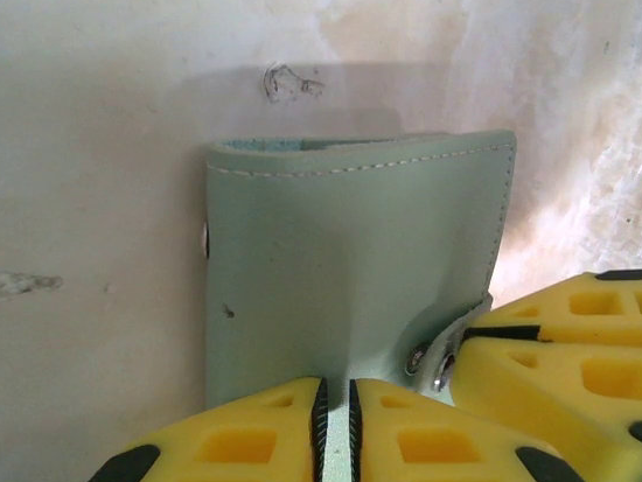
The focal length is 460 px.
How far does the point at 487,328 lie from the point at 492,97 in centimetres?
6.7

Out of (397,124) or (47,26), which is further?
(397,124)

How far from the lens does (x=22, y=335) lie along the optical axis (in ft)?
0.217

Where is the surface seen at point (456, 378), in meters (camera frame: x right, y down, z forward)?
(0.029, 0.030, 0.099)

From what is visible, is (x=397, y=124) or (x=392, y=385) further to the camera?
(x=397, y=124)

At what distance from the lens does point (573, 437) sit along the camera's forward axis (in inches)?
2.79

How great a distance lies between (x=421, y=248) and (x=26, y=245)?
0.069 metres

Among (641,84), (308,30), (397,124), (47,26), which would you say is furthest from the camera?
(641,84)

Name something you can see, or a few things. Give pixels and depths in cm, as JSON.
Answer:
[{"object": "card holder", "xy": [354, 264], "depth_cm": 8.4}]

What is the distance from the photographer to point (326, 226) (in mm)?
76

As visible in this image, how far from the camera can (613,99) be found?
7.53 inches

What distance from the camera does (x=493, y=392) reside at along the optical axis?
0.088 metres

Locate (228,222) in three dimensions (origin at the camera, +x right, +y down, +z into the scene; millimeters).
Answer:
(-14, -3, 69)

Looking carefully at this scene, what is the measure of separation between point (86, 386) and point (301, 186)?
0.048 m

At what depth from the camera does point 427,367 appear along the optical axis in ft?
0.349

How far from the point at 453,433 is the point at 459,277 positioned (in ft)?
0.148

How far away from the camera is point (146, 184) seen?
0.071 meters

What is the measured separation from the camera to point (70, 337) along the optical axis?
7.1 centimetres
